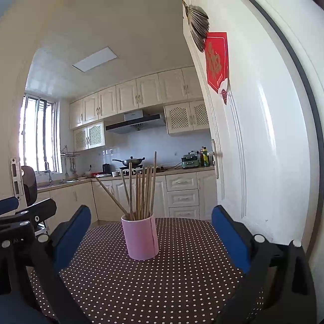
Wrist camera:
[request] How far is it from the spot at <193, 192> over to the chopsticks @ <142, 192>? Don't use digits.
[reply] one hundred sixty-one centimetres
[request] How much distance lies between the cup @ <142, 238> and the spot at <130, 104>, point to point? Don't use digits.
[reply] two hundred twenty centimetres
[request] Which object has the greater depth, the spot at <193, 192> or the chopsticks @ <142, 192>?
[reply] the spot at <193, 192>
